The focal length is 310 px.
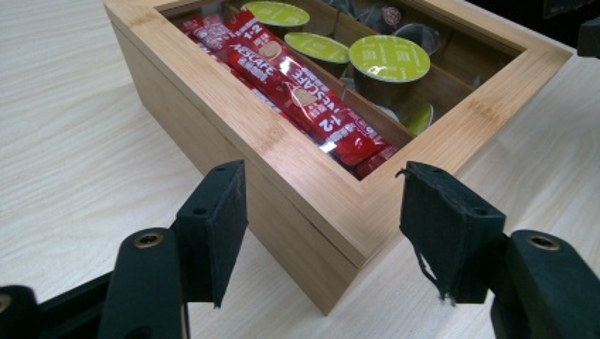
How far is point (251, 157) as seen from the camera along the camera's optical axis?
0.461 ft

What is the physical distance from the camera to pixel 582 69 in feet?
1.22

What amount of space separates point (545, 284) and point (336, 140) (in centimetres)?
11.6

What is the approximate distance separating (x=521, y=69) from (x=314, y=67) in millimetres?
131

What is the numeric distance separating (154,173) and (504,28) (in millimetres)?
282

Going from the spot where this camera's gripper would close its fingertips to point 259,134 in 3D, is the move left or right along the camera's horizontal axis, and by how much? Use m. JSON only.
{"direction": "left", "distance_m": 0.028}

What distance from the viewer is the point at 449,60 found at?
0.872 ft

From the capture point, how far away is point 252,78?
0.18 meters

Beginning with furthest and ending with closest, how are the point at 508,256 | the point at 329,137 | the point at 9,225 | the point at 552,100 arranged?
the point at 552,100
the point at 9,225
the point at 329,137
the point at 508,256

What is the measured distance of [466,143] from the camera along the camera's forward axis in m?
0.15

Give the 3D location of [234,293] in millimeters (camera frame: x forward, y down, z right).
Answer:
(179, 72, -38)

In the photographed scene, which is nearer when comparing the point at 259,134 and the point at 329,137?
the point at 259,134

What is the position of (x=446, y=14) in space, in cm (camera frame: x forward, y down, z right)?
(24.3, -12.4, 11.7)

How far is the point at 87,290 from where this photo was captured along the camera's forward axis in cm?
6.0

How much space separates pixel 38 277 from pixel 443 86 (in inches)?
10.93

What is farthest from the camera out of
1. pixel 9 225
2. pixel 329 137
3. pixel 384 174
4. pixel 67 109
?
pixel 67 109

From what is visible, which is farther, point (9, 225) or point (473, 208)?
point (9, 225)

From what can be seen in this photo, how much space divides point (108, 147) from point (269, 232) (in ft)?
0.50

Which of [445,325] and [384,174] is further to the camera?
[445,325]

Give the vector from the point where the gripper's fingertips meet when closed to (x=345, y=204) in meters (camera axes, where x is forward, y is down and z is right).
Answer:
(0.007, 0.006, 0.008)

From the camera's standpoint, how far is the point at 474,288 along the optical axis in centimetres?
7.4

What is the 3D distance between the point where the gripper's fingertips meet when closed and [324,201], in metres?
0.009

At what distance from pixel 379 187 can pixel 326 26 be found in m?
0.19

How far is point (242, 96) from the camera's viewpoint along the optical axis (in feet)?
0.51

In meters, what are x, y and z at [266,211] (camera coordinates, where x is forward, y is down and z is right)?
(0.161, 0.022, -0.017)

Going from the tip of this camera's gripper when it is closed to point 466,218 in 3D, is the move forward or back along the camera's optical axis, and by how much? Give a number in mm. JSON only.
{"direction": "back", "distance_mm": 44}

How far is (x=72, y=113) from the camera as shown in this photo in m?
0.25
